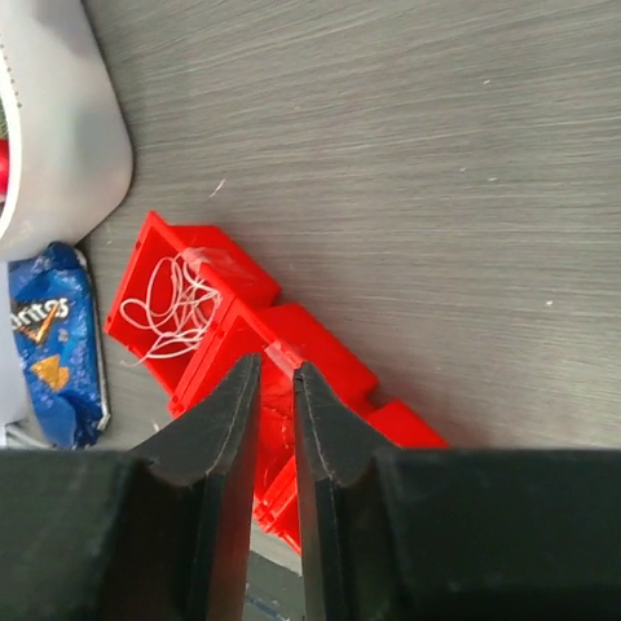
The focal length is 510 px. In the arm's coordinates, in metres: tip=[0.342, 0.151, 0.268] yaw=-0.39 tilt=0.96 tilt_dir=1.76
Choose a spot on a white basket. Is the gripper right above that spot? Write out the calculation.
White basket: pixel (70, 152)
Spot straight below the gripper: (506, 304)
Error right in the image ≈ -0.372 m
Error up in the image ≈ 0.127 m
Image right, in the arm's axes = (cos(yaw), sin(yaw)) = (cos(-0.39), sin(-0.39)) = (0.925, -0.380)
Image up, in the arm's axes = (-sin(yaw), cos(yaw)) = (0.380, 0.925)
Move = error right * image right + error up * image up = -0.372 * (0.925, -0.380) + 0.127 * (0.380, 0.925) = (-0.296, 0.259) m
Goal = tip + move = (0.342, 0.151) + (-0.296, 0.259) = (0.046, 0.410) m
Length of the move = sqrt((-0.296)^2 + 0.259^2) = 0.393 m
Lined up (within 0.02 m)? 0.393 >= 0.02, so no
